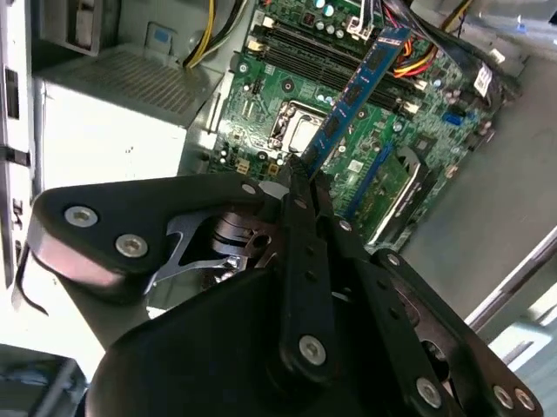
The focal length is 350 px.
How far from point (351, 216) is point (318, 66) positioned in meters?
0.157

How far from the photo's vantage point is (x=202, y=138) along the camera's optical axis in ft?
1.032

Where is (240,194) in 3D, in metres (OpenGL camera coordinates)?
(-0.012, 0.004, -0.113)

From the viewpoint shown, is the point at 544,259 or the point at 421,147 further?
the point at 421,147

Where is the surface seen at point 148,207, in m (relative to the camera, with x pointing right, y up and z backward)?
(-0.031, 0.000, -0.084)

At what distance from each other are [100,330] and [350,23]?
0.909 feet

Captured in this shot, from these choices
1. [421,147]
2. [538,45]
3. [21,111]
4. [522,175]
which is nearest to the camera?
[21,111]

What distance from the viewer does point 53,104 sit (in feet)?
0.610

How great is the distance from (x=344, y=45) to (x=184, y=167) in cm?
17.3

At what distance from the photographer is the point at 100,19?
0.166m

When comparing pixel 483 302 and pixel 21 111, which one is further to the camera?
pixel 483 302

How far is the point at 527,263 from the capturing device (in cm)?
22.6

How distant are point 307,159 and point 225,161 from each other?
0.663 feet

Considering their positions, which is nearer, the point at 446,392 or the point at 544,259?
the point at 446,392

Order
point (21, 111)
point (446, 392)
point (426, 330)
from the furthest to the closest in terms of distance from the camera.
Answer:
point (21, 111) > point (426, 330) > point (446, 392)

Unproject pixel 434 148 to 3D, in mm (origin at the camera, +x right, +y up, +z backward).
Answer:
(158, 59, -344)

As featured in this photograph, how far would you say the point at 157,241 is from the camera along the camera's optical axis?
2.99 inches

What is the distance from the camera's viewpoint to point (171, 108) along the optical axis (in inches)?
8.30

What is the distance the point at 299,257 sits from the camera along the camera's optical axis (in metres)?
0.088

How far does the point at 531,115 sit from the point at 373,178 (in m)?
0.141

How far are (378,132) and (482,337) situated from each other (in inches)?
7.75

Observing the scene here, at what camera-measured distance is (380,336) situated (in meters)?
0.075

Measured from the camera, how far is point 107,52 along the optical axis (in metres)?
0.257
